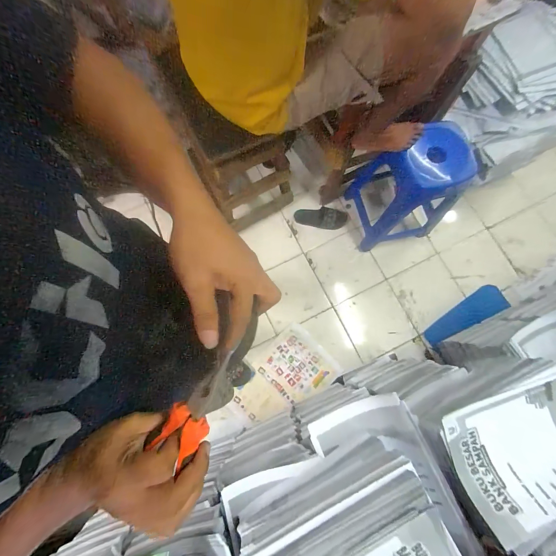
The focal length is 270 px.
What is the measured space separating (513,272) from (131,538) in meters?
1.773

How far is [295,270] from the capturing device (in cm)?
131.7

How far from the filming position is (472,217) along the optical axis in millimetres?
1372

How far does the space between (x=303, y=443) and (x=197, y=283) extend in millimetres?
627

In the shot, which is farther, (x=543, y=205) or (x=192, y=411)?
(x=543, y=205)

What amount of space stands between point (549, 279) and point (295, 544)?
1.618 meters

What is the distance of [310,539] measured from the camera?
0.417 m

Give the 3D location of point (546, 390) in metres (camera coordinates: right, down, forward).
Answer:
(0.568, 0.237, 0.570)

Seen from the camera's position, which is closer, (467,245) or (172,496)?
(172,496)

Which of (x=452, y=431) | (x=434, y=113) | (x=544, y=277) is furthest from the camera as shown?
(x=544, y=277)

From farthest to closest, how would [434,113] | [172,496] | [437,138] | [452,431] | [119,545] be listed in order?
[434,113] → [437,138] → [119,545] → [452,431] → [172,496]

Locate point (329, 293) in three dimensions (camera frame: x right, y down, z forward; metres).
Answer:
(0.251, 0.075, 1.300)

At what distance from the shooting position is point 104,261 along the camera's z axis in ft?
0.754

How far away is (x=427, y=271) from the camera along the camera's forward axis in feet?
4.322

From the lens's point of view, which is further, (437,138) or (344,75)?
(437,138)

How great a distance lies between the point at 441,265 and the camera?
52.23 inches

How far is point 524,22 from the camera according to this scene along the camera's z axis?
101.0cm

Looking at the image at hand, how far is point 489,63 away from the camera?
1045 mm

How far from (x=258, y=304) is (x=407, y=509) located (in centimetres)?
39.9

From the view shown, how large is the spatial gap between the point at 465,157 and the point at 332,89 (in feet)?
1.978

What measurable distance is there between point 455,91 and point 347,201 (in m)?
0.566

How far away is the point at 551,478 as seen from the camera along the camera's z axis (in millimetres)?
523

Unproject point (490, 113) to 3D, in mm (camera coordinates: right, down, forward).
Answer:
(869, -673, 1102)
